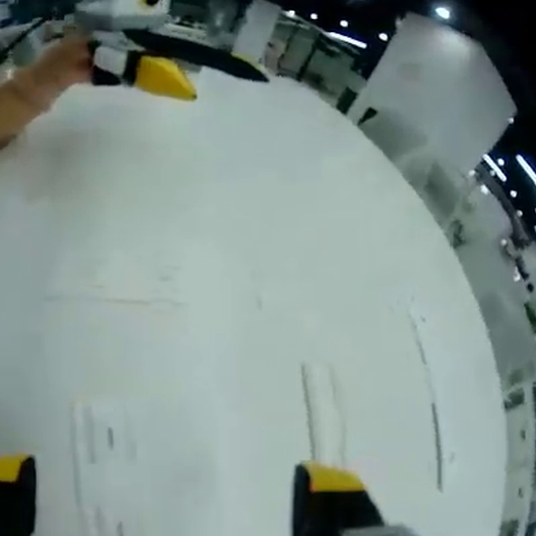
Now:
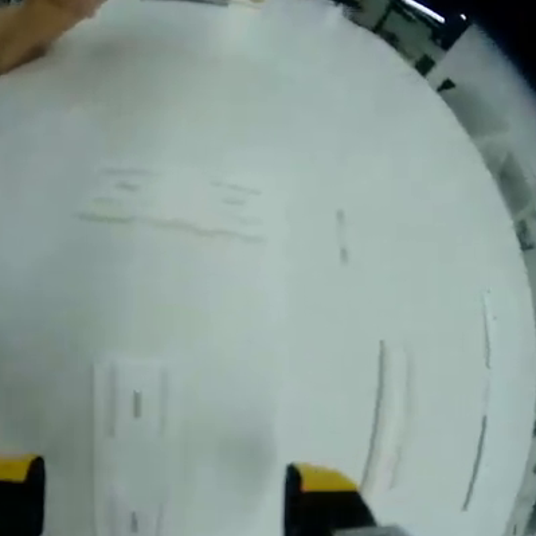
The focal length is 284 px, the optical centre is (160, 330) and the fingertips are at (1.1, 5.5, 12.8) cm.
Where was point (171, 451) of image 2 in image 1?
[141, 471]
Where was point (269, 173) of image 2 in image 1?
[198, 248]
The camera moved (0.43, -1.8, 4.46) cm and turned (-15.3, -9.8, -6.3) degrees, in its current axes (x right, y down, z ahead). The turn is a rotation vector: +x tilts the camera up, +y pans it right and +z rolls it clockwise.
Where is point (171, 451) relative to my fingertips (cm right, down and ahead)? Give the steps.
Match in image 1: (141, 471)
Lens distortion: too large to triangulate
Estimated depth ≈ 12.6 cm
Right of the camera ≈ 0.5 cm
Down from the camera ≈ 5.8 cm
From the fingertips = (right, down, depth) - fingertips = (0.5, 5.8, 12.6) - (1.1, 5.5, 12.8) = (-0.6, 0.3, -0.2) cm
Between the fingers? yes
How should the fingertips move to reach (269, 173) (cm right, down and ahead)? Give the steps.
Match in image 1: (198, 248)
Lens distortion: too large to triangulate
Estimated depth ≈ 15.3 cm
Right of the camera ≈ 7.0 cm
Down from the camera ≈ -10.1 cm
From the fingertips = (right, down, depth) - fingertips = (7.0, -10.1, 15.3) - (1.1, 5.5, 12.8) = (5.9, -15.6, 2.5) cm
Between the fingers? no
